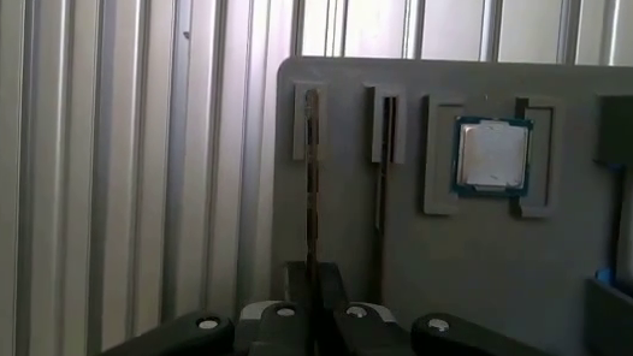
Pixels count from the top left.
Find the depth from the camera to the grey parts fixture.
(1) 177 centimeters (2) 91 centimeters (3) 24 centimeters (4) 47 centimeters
3
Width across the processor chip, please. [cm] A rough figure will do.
4 centimeters
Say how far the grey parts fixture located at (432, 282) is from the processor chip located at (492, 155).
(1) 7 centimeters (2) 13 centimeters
1
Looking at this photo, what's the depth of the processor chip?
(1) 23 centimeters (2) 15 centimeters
1
